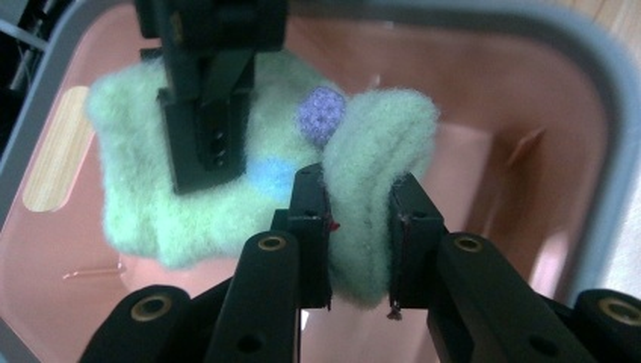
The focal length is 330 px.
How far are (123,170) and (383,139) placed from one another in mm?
80

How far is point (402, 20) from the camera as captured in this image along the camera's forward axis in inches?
4.28

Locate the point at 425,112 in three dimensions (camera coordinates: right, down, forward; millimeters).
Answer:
(29, -19, 90)

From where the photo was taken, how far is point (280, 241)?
0.071 metres

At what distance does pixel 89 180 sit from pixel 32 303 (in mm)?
79

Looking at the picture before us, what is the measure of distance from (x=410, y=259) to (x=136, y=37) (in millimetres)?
222

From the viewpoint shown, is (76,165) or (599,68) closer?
(599,68)

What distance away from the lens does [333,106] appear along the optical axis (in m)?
0.097

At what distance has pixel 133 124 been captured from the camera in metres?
0.097

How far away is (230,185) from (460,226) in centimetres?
11.6

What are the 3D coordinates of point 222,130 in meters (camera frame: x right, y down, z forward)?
(-0.029, -0.015, 0.098)

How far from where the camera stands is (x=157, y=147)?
0.333 ft

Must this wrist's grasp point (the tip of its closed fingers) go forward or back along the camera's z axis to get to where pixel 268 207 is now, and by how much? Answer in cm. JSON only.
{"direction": "back", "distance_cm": 2.0}

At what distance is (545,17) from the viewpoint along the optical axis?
0.279ft

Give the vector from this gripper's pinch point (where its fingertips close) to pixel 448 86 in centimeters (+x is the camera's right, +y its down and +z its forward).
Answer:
(4.5, -4.8, 2.6)

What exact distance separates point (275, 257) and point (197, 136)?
1.91 inches

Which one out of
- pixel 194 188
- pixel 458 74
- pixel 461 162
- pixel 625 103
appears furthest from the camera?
pixel 461 162

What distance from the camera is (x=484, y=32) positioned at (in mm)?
99

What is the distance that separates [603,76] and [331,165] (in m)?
0.071

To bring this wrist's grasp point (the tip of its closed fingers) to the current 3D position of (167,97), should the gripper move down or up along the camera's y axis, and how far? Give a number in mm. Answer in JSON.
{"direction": "up", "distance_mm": 30}

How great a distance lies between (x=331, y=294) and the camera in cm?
8.5

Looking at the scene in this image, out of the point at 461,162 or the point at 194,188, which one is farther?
the point at 461,162

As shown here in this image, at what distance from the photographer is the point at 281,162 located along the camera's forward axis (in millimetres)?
97

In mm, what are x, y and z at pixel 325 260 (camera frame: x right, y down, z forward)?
(1, 19, 78)

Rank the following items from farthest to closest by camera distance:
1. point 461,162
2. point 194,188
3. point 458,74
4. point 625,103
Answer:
point 461,162 → point 458,74 → point 194,188 → point 625,103

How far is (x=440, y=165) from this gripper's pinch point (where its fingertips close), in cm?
7.8

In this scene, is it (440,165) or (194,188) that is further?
(440,165)
